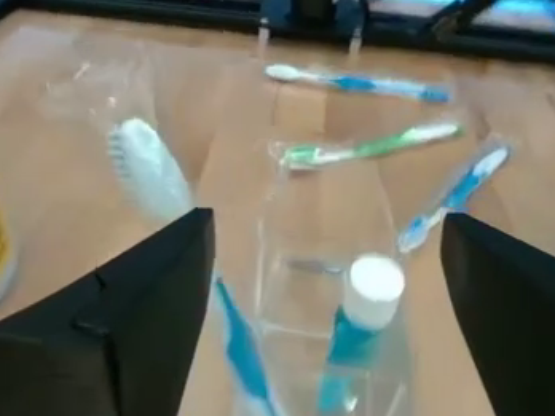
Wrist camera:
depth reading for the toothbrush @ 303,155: 43.0 cm
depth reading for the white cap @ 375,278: 21.0 cm
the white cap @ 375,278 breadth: 2.2 cm
